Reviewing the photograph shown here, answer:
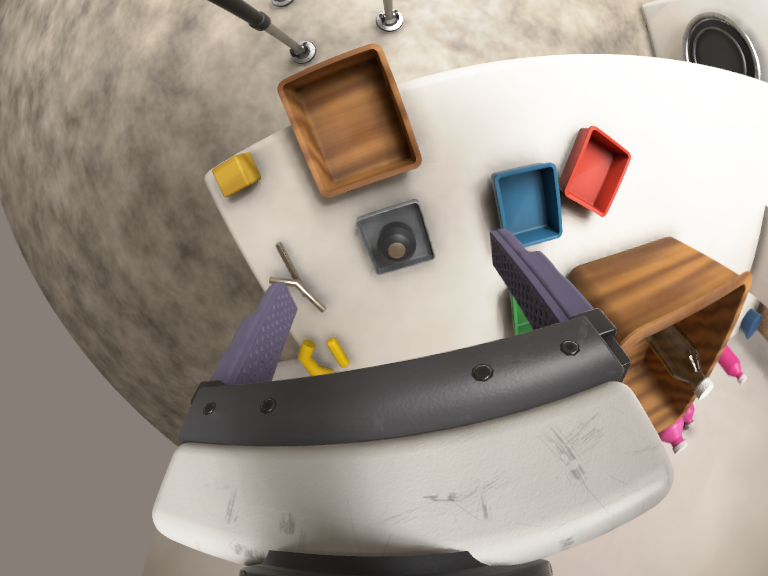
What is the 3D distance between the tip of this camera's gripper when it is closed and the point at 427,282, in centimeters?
30.9

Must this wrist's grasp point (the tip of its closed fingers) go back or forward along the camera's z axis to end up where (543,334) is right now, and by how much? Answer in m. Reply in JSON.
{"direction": "back", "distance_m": 0.092}

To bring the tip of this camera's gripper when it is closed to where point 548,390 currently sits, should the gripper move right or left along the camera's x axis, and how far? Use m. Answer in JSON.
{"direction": "right", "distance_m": 0.030}

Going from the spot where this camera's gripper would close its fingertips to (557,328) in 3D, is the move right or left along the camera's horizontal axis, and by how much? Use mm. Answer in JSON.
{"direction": "right", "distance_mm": 39}

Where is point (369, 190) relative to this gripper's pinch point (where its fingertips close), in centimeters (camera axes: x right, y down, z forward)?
(-2.1, -12.3, 22.7)

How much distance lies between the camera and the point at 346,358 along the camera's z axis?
532mm

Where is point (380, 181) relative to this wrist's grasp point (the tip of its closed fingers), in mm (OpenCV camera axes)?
(-6, -133, 220)

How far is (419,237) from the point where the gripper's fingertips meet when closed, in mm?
271

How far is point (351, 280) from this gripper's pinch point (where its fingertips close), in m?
0.308

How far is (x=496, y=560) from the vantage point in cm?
2.7

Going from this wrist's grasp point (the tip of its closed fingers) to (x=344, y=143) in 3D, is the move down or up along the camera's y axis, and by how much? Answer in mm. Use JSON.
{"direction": "up", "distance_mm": 177}

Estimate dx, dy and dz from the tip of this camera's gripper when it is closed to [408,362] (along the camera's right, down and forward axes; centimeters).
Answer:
(0.4, 2.5, -8.7)

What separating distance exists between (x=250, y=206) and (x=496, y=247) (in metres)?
0.375

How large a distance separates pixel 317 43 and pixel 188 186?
0.841 m

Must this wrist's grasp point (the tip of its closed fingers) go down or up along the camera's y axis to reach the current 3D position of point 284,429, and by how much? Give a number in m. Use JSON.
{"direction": "down", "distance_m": 0.039}

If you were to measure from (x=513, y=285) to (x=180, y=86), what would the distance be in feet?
4.814

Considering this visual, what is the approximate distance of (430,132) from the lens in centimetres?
33.5

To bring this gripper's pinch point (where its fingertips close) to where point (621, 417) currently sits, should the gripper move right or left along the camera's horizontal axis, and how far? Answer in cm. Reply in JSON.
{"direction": "right", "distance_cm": 4.0}

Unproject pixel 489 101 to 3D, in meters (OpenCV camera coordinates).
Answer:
(0.135, -0.238, 0.307)

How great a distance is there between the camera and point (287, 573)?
0.087 ft
